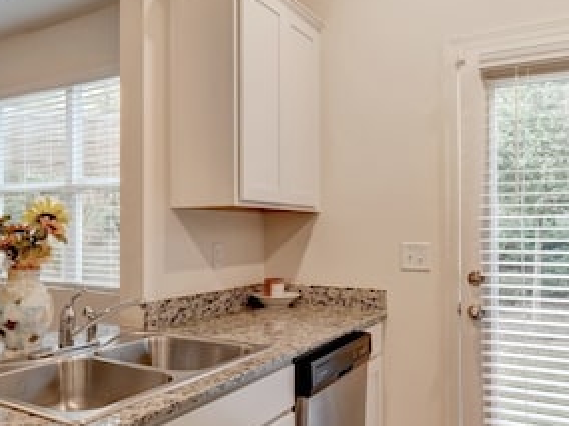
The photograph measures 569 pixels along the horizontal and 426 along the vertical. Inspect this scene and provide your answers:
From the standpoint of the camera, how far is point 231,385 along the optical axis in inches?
59.3

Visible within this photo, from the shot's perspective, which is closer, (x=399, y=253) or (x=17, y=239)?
(x=17, y=239)

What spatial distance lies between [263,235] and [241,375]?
1540 mm

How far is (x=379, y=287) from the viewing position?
9.10 ft

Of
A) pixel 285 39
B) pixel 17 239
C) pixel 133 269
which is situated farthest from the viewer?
pixel 285 39

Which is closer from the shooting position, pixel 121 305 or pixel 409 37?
pixel 121 305

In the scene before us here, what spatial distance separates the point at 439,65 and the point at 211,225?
122 cm

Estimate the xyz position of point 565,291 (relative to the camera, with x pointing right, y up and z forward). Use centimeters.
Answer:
(105, -30, 244)

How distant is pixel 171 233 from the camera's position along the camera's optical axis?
7.56 ft

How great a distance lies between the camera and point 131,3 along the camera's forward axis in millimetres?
2198

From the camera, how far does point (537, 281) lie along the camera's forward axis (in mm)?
2478

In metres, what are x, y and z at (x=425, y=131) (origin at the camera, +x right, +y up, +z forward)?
(0.59, 0.36, 2.70)

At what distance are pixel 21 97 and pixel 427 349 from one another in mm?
3018

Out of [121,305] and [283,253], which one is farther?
[283,253]

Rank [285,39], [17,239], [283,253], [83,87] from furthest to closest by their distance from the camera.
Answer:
[83,87] > [283,253] > [285,39] > [17,239]

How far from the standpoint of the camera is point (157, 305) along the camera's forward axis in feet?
7.13

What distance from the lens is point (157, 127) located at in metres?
2.26

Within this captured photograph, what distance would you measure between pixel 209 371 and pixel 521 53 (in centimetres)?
183

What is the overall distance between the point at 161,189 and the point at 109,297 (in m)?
1.37

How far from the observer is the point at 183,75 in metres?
2.29

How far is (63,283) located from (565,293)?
8.97ft

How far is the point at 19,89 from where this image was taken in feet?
12.2

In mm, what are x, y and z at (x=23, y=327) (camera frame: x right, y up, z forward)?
(-798, -348, 1637)
